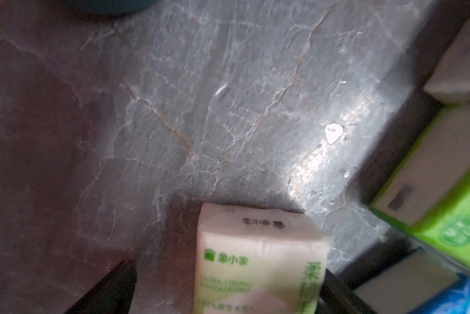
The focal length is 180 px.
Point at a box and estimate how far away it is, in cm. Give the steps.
Location: (263, 251)
Opposite edges: (196, 265), (324, 274)
Apparent size = √((324 − 196)² + (274 − 265)²) = 128 px
Physical size ≈ 4.8 cm
Distance from the camera = focal length × physical size / apparent size = 180 × 4.8 / 128 = 6.8 cm
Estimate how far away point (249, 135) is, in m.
0.086
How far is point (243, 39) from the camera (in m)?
0.078
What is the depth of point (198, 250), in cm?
6.9
